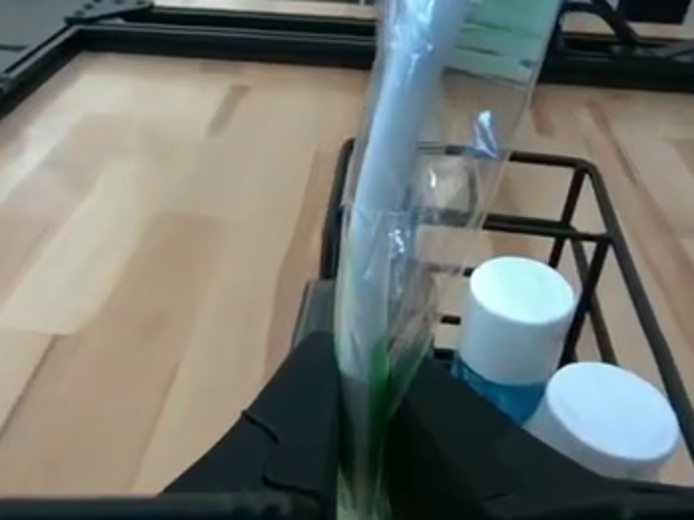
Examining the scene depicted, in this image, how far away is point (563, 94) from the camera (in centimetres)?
59.2

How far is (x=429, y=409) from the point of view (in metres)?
0.080

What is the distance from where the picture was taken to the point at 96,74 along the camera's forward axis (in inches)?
23.39

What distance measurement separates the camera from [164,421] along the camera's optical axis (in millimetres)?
270

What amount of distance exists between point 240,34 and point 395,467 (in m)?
0.575

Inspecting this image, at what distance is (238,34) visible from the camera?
0.599 metres

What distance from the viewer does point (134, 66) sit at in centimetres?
61.4

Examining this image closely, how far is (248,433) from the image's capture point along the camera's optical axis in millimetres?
71

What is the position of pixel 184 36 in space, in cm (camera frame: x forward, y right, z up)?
(59.8, -15.5, 21.2)

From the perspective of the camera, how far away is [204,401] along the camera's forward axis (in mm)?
281

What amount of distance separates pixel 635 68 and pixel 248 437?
617 millimetres

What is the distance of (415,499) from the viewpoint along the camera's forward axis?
0.260 ft

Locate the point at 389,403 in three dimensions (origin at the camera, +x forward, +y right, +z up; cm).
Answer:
(8.8, 0.6, -1.9)

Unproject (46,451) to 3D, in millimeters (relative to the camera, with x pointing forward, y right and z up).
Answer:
(253, -122, -78)

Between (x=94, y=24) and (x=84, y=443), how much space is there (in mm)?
466

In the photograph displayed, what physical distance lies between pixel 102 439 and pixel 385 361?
0.206m
